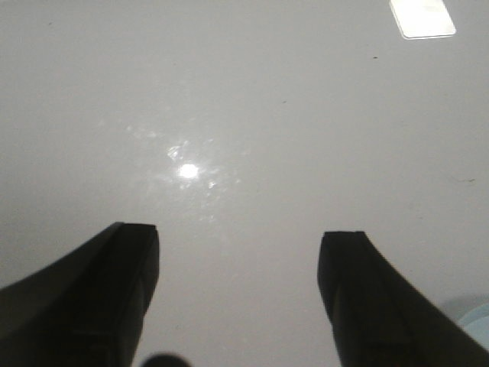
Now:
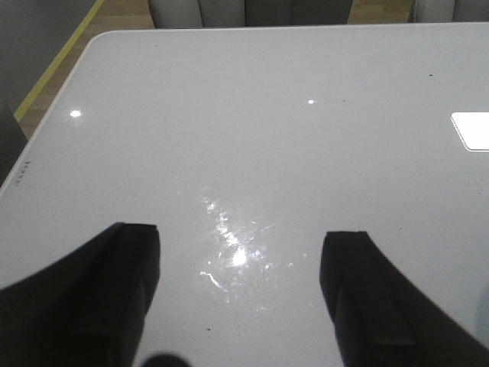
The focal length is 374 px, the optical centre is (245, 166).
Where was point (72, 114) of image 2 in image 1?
out of view
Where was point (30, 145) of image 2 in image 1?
out of view
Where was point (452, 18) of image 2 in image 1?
out of view
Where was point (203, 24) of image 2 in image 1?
out of view
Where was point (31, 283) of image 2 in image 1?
on the gripper
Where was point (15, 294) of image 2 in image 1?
on the gripper
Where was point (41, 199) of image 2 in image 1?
out of view
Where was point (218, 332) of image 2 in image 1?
out of view
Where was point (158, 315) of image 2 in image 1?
out of view
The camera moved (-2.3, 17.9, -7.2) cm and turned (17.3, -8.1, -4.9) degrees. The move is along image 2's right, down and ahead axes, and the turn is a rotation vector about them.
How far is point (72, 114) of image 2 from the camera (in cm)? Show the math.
In image 1: out of view, so can't triangulate
Depth by eye ~ 59.6 cm
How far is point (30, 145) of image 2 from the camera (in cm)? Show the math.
In image 1: out of view, so can't triangulate
Depth by eye ~ 55.1 cm
